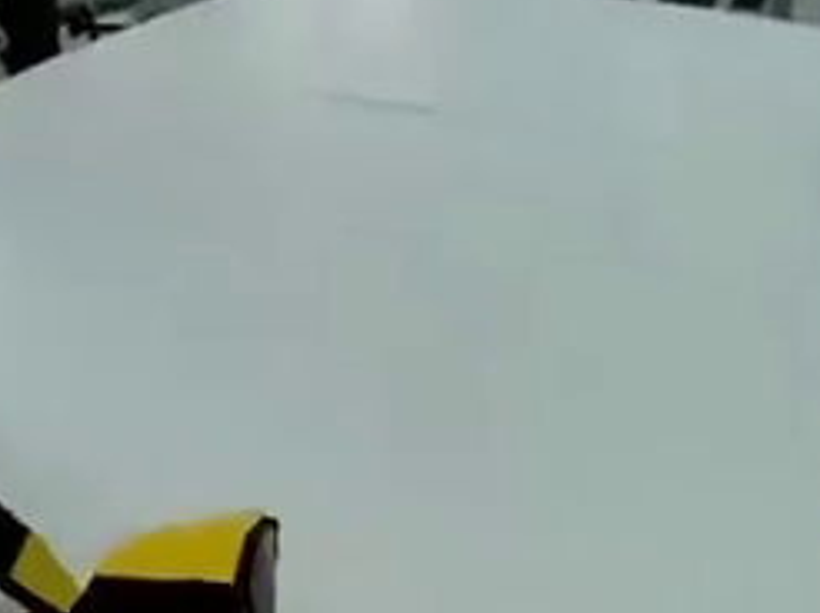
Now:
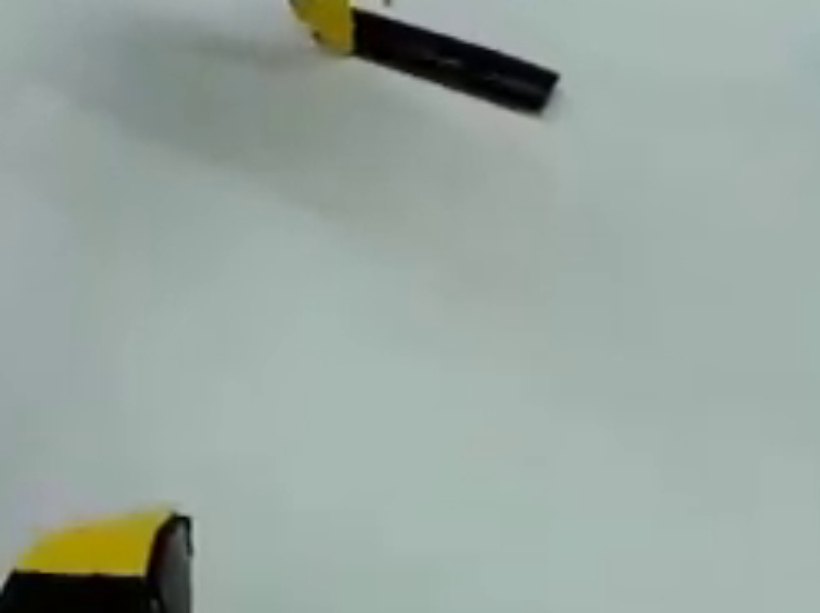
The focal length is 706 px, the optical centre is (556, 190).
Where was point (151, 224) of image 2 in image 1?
[213, 420]
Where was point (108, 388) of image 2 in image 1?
hidden
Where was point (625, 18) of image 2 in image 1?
[623, 159]
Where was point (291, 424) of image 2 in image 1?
[360, 581]
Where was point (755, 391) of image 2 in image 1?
[782, 490]
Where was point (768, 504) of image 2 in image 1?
[805, 590]
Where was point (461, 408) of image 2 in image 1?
[510, 548]
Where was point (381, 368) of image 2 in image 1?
[435, 523]
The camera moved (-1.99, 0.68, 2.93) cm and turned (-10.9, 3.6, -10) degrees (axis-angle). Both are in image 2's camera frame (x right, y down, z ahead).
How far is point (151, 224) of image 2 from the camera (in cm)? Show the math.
In image 1: (213, 420)
Lens distortion: too large to triangulate
Estimated depth ≈ 25.8 cm
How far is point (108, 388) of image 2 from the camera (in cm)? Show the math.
In image 1: hidden, so can't triangulate
Estimated depth ≈ 19.8 cm
